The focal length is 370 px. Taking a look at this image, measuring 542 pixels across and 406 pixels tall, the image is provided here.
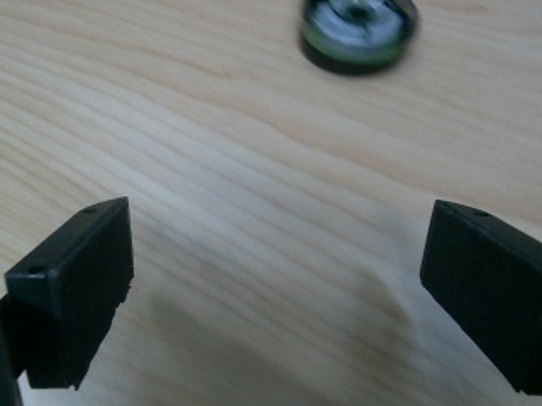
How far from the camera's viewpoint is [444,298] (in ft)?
0.31

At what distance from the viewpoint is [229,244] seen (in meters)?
0.12

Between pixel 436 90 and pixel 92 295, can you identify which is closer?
pixel 92 295

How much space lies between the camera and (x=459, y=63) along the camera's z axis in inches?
6.47

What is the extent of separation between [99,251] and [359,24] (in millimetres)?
134

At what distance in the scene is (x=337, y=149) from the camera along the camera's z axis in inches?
5.46

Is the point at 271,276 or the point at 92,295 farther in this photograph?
the point at 271,276

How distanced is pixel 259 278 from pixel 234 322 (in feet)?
0.05

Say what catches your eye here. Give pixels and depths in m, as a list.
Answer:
- tape dispenser (359,32): 0.150 m

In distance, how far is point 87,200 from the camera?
0.399ft

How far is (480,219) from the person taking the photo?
0.279 feet

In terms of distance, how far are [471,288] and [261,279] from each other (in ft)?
0.18

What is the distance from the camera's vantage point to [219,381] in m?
0.10

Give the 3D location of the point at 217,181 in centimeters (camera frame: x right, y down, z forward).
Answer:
(-1.9, -0.7, 12.9)

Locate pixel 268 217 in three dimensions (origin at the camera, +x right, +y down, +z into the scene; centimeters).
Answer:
(-0.1, 0.5, 12.3)

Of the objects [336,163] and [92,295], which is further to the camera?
[336,163]

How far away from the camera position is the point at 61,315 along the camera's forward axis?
2.37 inches
